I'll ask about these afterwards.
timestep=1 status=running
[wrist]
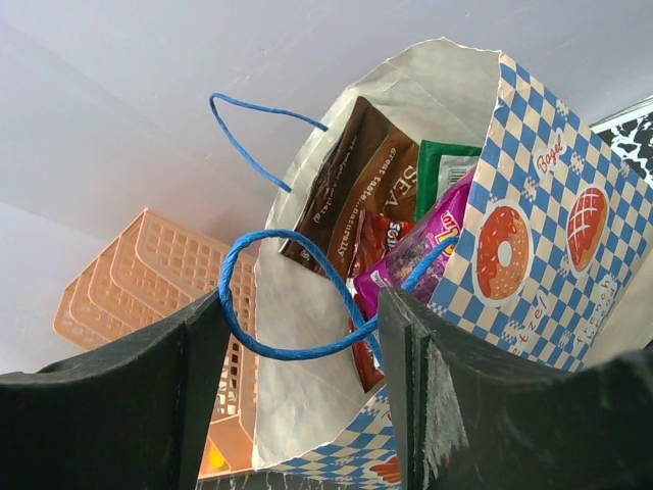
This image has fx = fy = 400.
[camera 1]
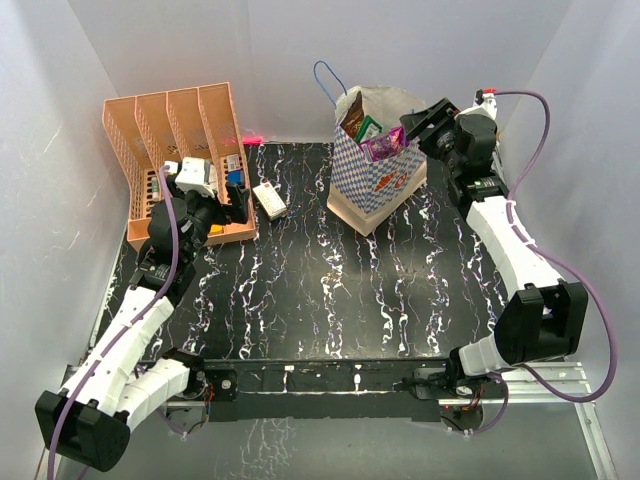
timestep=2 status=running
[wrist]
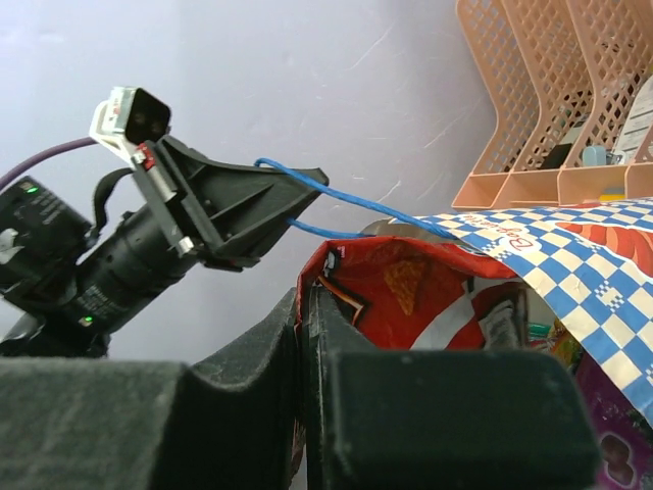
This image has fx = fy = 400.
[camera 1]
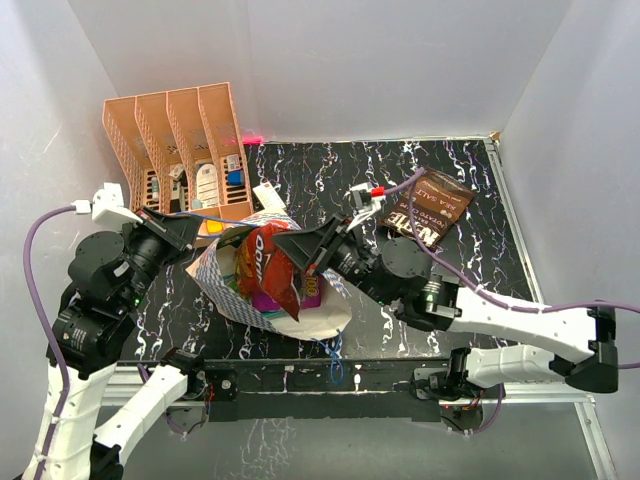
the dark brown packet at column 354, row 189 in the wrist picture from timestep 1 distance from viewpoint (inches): 15.6
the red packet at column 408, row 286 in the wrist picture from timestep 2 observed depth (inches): 7.9
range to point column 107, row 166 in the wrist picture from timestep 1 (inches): 25.0
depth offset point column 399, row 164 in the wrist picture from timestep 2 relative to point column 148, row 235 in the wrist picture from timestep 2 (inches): 16.9
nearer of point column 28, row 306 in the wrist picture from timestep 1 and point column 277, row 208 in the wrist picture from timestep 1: point column 277, row 208 in the wrist picture from timestep 1
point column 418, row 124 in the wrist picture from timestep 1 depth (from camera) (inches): 15.5
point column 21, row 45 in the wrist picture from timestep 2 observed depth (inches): 20.0
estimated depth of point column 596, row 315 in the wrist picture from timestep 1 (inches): 10.0
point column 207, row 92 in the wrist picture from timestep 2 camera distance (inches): 22.9
